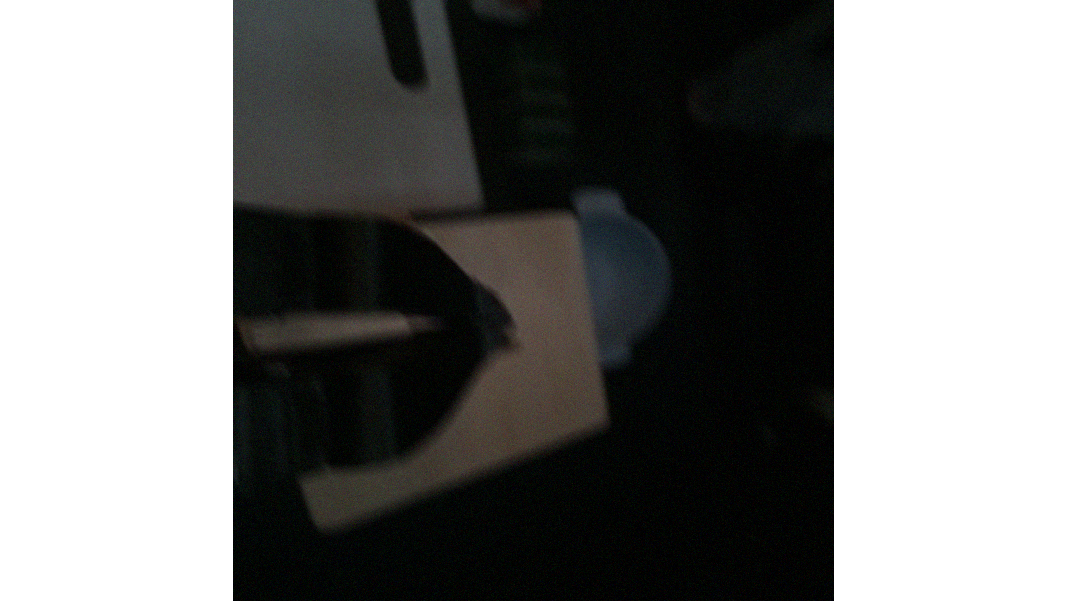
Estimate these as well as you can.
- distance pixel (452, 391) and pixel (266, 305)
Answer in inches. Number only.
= 1.6
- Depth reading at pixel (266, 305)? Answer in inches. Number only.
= 2.6
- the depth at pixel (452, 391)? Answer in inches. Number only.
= 3.7
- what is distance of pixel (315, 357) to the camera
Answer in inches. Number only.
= 4.1
